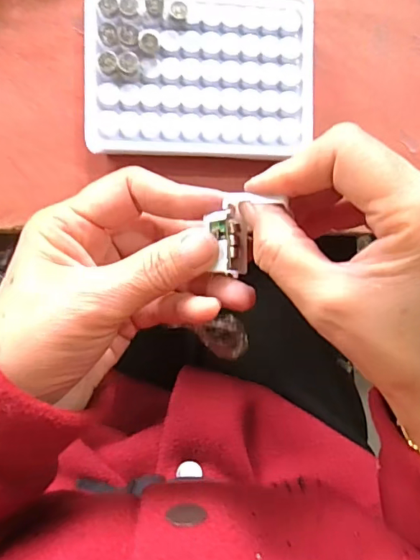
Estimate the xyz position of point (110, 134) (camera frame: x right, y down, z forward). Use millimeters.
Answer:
(-56, -82, 279)

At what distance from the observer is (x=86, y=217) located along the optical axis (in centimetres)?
20.2

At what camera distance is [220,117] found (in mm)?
283

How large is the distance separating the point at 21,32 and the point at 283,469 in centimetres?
34.0

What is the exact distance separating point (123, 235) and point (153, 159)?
0.305 feet

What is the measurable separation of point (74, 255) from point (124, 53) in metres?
0.139

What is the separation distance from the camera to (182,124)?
0.282m

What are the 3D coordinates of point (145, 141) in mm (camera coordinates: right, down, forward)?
(-37, -80, 282)

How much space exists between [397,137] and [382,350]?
191 millimetres

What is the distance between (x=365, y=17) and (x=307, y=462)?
310 mm

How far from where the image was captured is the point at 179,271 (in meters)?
0.197

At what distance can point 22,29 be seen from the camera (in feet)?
0.974

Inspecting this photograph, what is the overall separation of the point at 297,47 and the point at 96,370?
218 mm

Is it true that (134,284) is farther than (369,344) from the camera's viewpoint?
Yes

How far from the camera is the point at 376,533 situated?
0.744ft

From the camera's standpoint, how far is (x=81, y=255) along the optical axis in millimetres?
203

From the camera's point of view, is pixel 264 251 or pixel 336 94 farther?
pixel 336 94

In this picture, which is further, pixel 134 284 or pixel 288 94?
pixel 288 94

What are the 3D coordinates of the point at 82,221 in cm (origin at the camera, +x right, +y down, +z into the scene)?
(-5.2, -2.4, 20.2)

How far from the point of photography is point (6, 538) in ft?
0.720

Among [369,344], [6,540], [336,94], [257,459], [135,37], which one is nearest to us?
[369,344]

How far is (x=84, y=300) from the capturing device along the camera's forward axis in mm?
186

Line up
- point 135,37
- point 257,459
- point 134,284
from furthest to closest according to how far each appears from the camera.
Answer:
point 257,459, point 135,37, point 134,284
